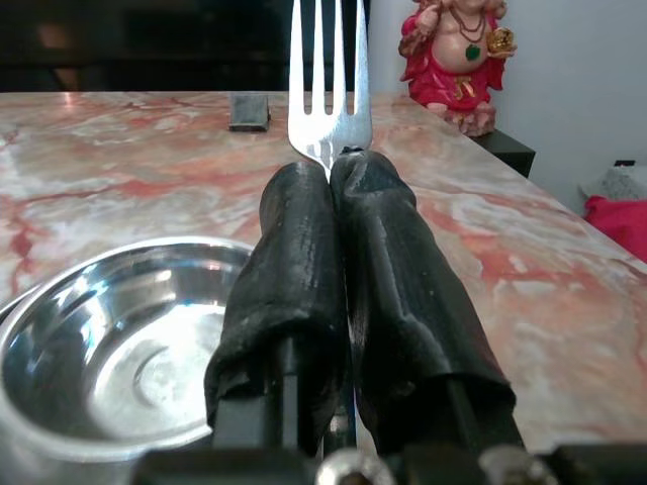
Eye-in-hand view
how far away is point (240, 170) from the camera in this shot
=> about 49.5 centimetres
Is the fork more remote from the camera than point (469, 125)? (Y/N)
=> N
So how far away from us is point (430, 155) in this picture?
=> about 57.0 centimetres
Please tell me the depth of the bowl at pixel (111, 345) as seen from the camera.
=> about 23.2 centimetres
